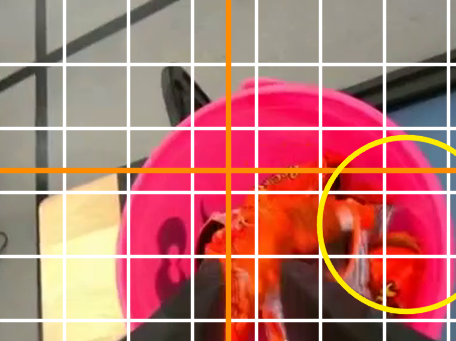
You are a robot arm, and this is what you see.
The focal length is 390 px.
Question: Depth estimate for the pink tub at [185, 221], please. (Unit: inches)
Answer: 9.0

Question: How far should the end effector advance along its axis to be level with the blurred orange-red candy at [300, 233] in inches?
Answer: 2.9

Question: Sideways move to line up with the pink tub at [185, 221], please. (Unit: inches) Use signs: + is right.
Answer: -1.0

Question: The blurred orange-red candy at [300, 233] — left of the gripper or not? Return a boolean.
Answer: False

